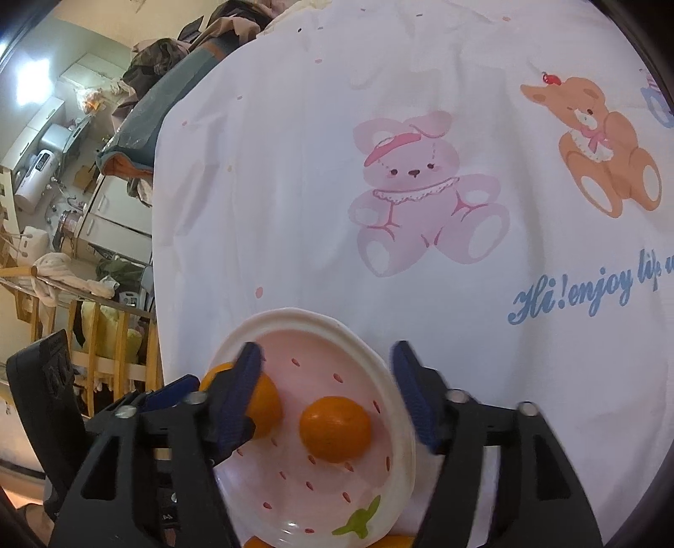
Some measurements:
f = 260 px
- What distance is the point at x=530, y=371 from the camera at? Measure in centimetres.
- 9.5 cm
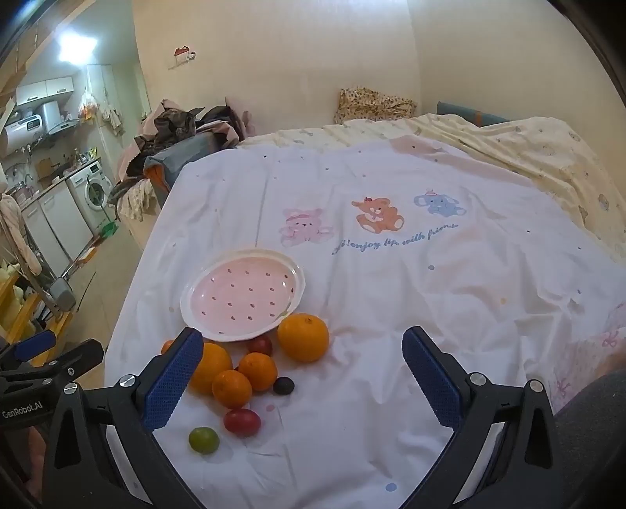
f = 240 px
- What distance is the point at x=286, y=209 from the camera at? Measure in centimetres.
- 56.9 cm
